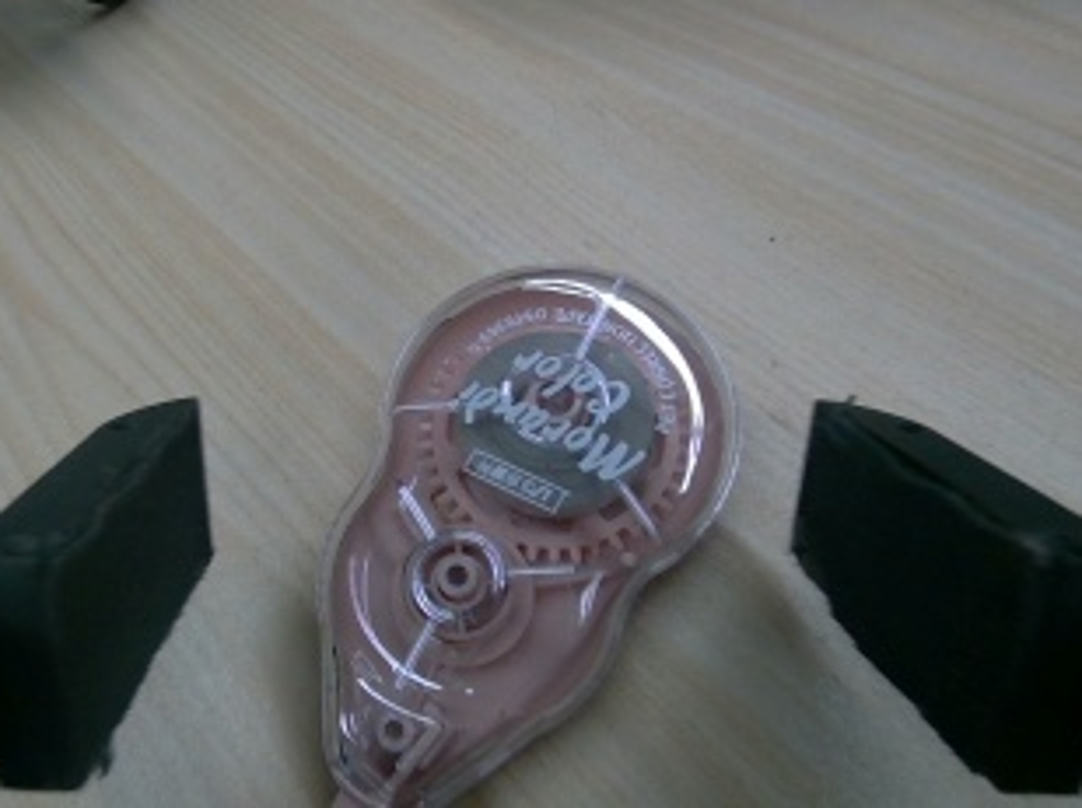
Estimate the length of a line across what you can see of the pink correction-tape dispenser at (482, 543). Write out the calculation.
Actual size ≈ 4.1 cm
Edge pixels: (359, 494), (632, 603)
Size in the image = sqrt((632 - 359)^2 + (603 - 494)^2) = 294 px
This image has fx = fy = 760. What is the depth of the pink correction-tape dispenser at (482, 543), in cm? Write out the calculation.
Distance = focal length * actual size / size in the image = 760 * 4.1 / 294 = 10.6 cm
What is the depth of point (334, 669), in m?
0.10
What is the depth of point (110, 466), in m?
0.07
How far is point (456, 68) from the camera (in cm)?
16.8
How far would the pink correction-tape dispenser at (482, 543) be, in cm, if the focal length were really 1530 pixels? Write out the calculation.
Distance = focal length * actual size / size in the image = 1530 * 4.1 / 294 = 21.3 cm
